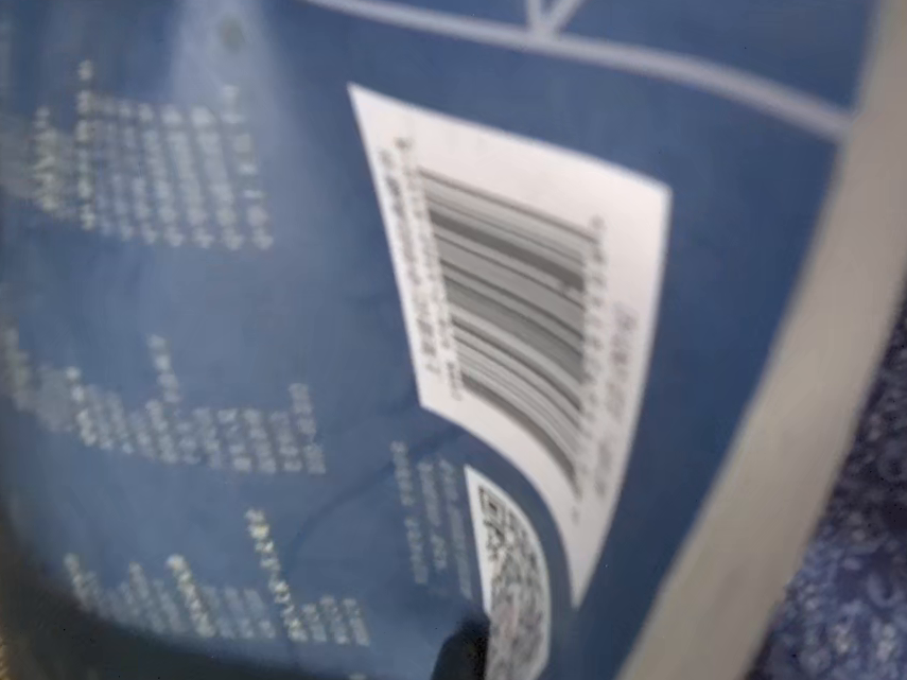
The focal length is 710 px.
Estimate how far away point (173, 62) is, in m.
0.076
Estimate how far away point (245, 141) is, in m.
0.076
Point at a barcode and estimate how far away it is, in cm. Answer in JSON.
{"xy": [513, 256], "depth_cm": 6.6}
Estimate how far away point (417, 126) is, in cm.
6.6
